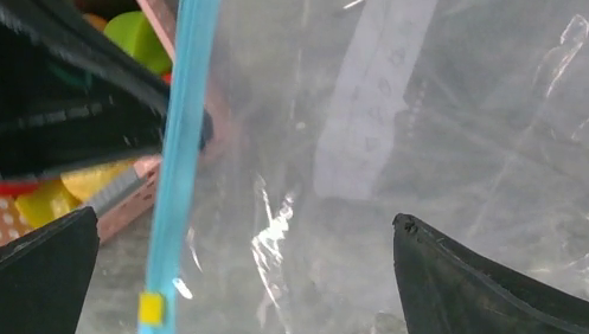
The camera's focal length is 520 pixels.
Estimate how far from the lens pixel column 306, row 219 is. about 37.5 centimeters
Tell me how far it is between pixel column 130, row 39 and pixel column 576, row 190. about 31.3 centimeters
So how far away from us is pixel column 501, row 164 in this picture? about 33.7 centimeters
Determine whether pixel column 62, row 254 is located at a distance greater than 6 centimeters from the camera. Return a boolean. true
